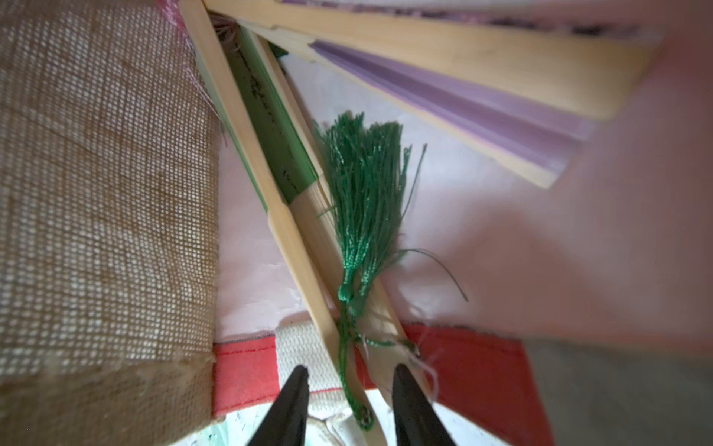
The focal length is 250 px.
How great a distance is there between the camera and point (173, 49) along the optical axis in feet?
0.518

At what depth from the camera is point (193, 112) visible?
0.529 ft

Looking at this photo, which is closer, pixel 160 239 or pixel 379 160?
pixel 379 160

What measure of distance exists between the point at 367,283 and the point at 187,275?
11.7cm

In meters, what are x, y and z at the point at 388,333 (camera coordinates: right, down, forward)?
(0.018, 0.045, 0.118)

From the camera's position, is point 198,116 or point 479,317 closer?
point 479,317

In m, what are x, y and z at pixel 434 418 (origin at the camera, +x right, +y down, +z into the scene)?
(0.023, 0.047, 0.068)

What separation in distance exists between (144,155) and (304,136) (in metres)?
0.095

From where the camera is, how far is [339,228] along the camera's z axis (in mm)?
121

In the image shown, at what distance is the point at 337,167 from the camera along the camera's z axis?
124mm

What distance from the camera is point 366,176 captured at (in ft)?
0.394

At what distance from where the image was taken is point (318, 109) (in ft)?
0.460

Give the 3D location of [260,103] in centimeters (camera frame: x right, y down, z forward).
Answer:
(-4.9, -6.4, 13.5)

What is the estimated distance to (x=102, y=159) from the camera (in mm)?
125

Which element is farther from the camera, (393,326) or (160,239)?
(160,239)

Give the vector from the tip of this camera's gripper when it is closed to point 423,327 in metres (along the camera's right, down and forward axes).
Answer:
(0.036, -0.006, 0.029)

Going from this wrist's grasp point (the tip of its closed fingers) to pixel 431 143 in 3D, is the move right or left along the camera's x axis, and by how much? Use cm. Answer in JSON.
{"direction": "right", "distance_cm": 3.8}

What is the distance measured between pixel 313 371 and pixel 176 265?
0.101 m

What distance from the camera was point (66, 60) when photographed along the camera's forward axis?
122 millimetres

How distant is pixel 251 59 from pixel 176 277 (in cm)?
12.6

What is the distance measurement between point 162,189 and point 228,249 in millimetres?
50

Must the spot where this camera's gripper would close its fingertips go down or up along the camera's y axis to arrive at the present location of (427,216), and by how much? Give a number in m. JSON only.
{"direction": "up", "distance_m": 0.057}

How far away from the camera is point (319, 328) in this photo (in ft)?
0.378

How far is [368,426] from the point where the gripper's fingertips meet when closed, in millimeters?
35

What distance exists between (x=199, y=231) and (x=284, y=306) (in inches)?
2.82
